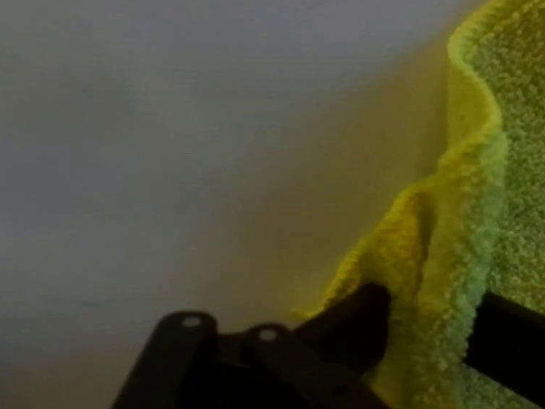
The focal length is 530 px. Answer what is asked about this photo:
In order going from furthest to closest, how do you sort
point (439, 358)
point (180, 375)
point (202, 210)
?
point (202, 210) → point (439, 358) → point (180, 375)

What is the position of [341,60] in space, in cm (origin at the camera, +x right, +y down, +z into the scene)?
(1.9, -4.0, 14.6)

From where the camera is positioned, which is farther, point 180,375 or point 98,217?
point 98,217

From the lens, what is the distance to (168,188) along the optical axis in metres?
0.155

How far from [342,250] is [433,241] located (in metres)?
0.032

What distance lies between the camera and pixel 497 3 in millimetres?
140

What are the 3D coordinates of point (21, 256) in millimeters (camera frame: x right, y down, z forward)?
(-73, 16, 161)

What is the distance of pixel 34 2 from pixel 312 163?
0.277ft

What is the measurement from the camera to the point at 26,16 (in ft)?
0.480

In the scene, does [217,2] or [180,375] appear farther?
[217,2]

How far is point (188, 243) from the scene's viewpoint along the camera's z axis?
159 mm

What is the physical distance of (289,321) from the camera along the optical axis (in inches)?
5.04

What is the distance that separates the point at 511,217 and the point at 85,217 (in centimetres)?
12.1

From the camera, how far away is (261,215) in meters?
0.156

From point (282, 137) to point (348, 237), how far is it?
3.5 centimetres

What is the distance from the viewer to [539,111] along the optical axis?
0.139m

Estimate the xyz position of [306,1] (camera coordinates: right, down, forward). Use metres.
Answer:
(0.009, -0.054, 0.143)

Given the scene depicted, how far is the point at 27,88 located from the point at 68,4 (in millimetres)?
25

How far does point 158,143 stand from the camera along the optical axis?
15.3 centimetres

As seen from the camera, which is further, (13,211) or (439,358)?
(13,211)

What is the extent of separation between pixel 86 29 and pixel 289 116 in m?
0.058

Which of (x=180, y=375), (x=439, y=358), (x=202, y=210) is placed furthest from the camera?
(x=202, y=210)

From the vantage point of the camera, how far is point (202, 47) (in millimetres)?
147
